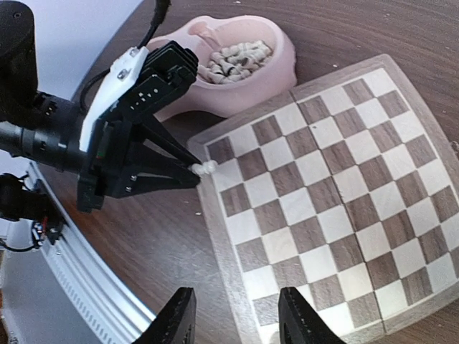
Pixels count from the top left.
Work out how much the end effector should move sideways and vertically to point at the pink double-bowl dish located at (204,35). Slide 0.047 m left and 0.143 m up.
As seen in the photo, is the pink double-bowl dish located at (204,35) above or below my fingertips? The pink double-bowl dish located at (204,35) appears above the fingertips in the photo.
